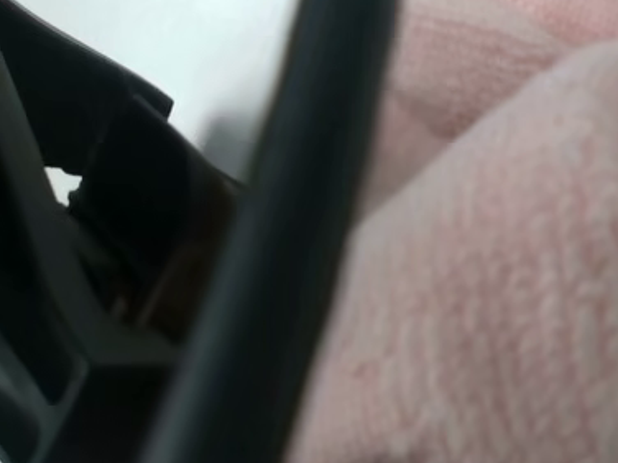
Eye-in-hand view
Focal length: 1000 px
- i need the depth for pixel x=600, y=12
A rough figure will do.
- about 16 cm
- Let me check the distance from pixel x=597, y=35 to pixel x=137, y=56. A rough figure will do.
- about 13 cm
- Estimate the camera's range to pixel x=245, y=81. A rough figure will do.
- about 22 cm
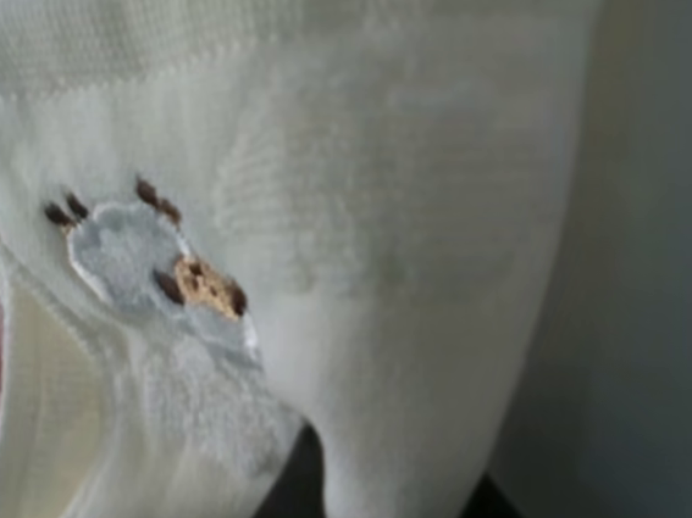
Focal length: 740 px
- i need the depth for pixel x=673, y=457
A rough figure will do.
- about 10 cm
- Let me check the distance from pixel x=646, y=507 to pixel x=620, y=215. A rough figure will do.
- about 4 cm
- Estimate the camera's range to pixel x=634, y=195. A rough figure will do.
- about 10 cm
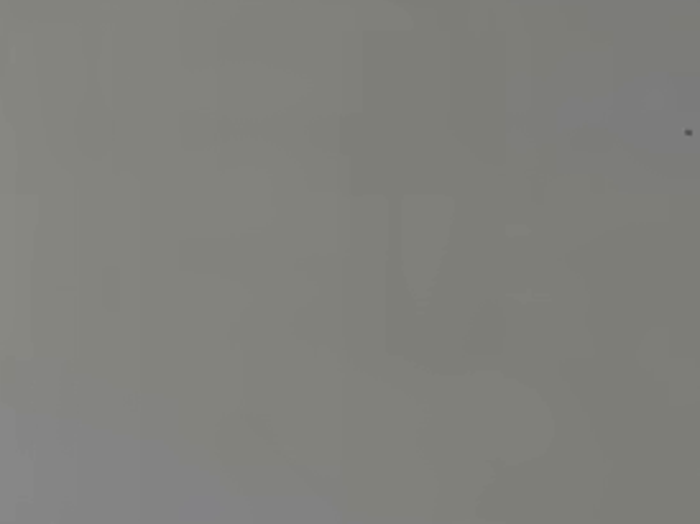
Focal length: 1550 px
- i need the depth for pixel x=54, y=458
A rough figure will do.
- about 44 cm
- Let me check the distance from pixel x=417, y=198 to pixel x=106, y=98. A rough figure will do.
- about 11 cm
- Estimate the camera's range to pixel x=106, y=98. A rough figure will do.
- about 54 cm
